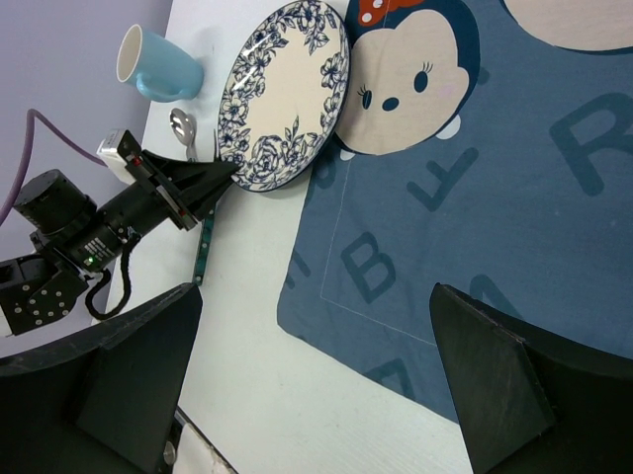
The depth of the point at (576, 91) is 248 mm.
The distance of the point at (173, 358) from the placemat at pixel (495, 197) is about 240 mm.
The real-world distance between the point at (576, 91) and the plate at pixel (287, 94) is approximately 292 mm.
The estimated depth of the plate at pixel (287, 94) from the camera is 450 mm.
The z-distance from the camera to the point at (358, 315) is 344 mm.
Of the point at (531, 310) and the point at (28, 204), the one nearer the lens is the point at (531, 310).
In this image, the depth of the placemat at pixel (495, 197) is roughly 275 mm.
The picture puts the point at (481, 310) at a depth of 109 mm.
